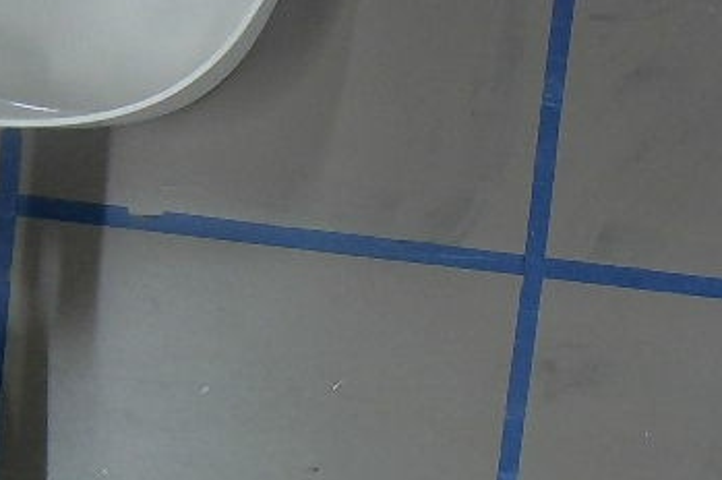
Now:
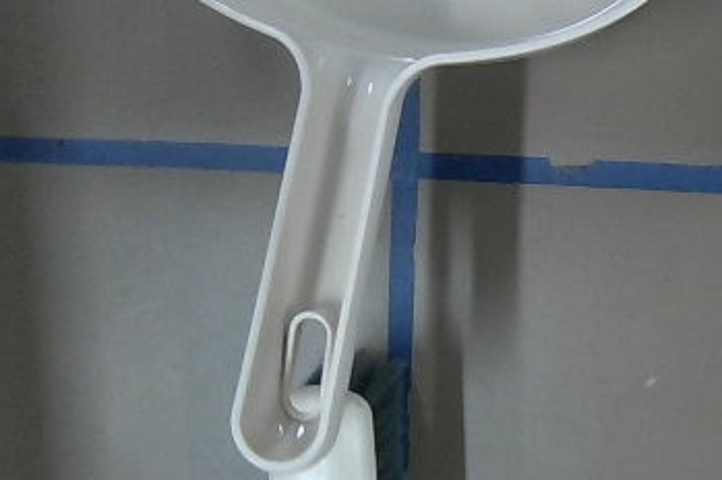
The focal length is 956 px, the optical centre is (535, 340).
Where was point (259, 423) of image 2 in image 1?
out of view
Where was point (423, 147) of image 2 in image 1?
[21, 190]
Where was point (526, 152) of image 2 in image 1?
[108, 201]
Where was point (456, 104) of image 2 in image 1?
[51, 158]
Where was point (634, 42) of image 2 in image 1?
[199, 122]
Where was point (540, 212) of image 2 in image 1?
[119, 250]
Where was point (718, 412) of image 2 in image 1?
[260, 415]
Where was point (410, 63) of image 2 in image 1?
out of view
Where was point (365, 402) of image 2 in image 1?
out of view
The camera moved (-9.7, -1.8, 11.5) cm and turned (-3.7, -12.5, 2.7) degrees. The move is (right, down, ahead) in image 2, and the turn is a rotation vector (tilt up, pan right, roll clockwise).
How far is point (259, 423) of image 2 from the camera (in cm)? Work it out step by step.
Match in image 1: out of view, so can't triangulate
Estimated depth ≈ 28.3 cm
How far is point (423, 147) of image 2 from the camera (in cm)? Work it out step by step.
Match in image 1: (21, 190)
Lens distortion: small
With the camera's turn undone = (21, 190) rotated by (3.7, 12.5, -2.7) degrees = (254, 160)
Parallax in x = 254 − 423 = -169 px
Pixels from centre = 254 − 535 = -281 px
Depth = (focal length × move right − pixels from centre × move ahead) / parallax = (956 × (-9.7) − (-281) × 11.5) / (-169) = (-9273.2 − (-3231.5)) / (-169) = -6041.7 / (-169) = 35.7 cm
